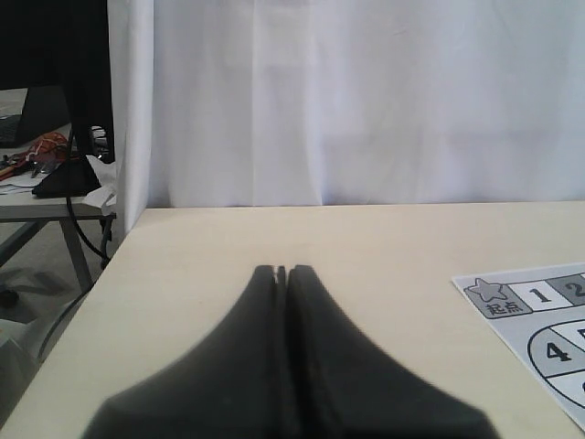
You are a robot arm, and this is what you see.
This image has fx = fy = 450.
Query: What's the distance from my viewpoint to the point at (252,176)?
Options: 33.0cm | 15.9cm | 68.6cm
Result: 68.6cm
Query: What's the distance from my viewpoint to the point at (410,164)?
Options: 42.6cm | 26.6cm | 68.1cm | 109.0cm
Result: 68.1cm
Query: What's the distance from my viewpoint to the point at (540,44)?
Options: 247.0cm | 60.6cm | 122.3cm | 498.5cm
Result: 60.6cm
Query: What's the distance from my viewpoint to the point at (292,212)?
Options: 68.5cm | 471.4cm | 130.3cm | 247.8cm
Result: 68.5cm
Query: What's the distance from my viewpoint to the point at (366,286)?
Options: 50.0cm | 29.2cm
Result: 50.0cm
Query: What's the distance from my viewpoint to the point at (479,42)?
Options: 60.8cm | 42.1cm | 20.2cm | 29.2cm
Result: 60.8cm
